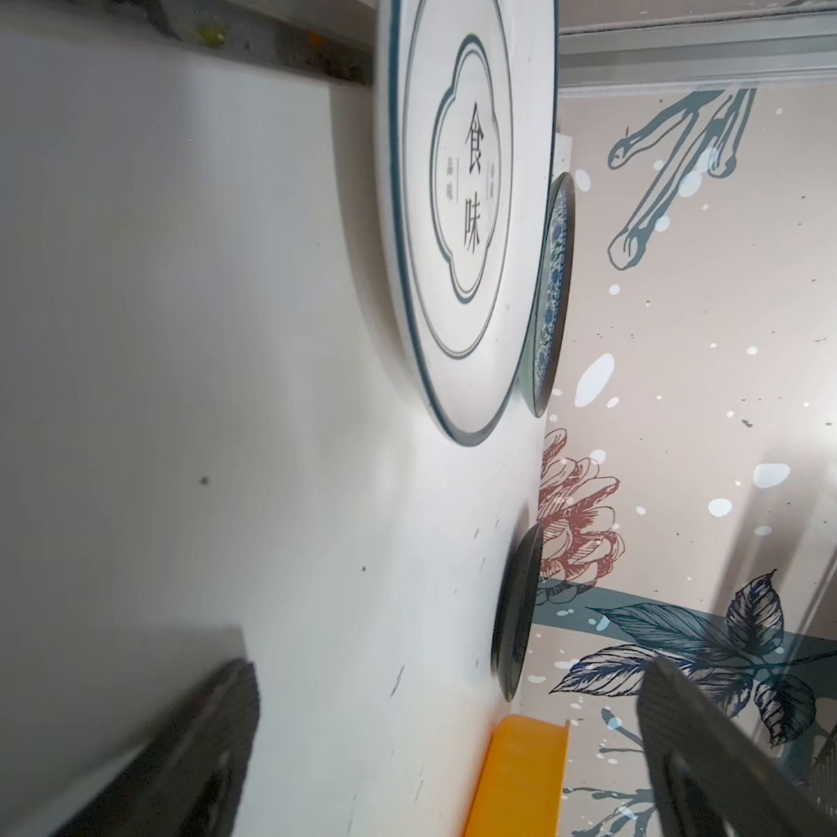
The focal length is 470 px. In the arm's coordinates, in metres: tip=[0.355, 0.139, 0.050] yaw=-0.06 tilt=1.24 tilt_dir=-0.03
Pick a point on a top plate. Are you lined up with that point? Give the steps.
Top plate: at (467, 88)
Where the gripper would land if lowered vertically: (286, 623)
Offset right in the picture: about 0.109 m
Offset up in the picture: about 0.110 m
Picture right, in the arm's axes = (cos(yaw), sin(yaw)) = (cos(-0.06), sin(-0.06)) = (0.998, -0.060)
Picture up, in the arm's axes = (-sin(yaw), cos(yaw)) = (0.060, 0.998)
Move = offset right * picture right + offset up * picture up = 0.109 * (0.998, -0.060) + 0.110 * (0.060, 0.998) = (0.115, 0.103) m
New position = tip + move = (0.355, 0.139) + (0.115, 0.103) = (0.470, 0.242) m
Distance to move = sqrt(0.115^2 + 0.103^2) = 0.154 m
Lined up (within 0.02 m)? 0.154 >= 0.02, so no
